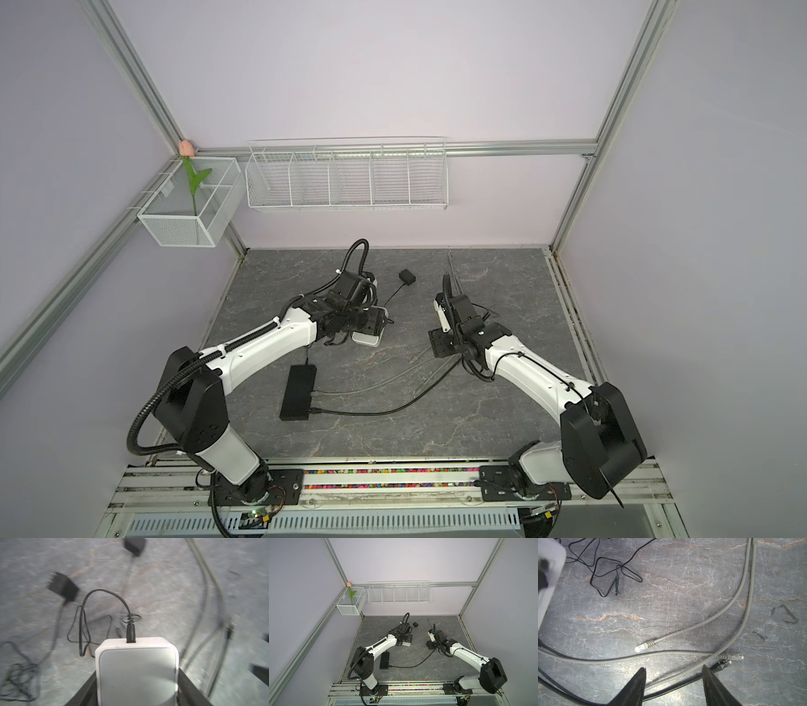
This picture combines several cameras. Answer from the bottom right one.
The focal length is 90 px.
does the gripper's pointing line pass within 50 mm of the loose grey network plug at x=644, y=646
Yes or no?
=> no
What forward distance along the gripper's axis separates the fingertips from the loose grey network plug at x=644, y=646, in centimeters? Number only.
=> 8.9
